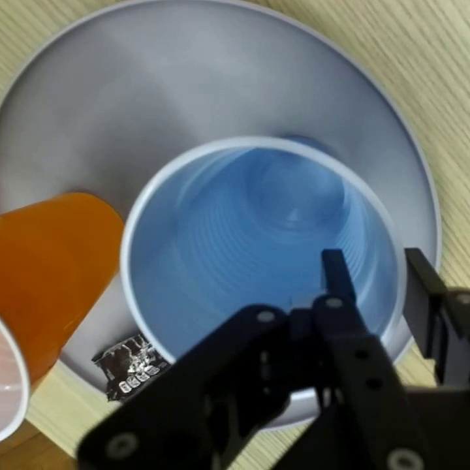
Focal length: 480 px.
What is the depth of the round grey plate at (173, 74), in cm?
25.8
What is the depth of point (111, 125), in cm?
26.4
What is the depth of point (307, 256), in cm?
25.0
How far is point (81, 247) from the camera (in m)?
0.238
